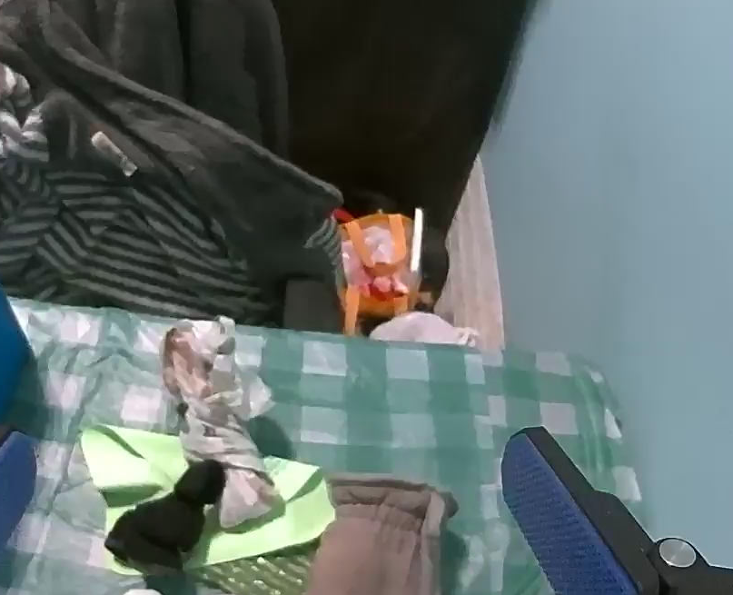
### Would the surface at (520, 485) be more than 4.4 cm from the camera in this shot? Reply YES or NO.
YES

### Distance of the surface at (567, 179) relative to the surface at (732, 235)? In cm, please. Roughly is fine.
36

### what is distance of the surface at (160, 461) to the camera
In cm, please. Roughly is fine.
37

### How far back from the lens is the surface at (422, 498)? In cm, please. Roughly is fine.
33

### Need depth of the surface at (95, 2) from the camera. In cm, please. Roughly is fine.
50

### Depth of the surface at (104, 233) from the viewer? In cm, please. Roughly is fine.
61

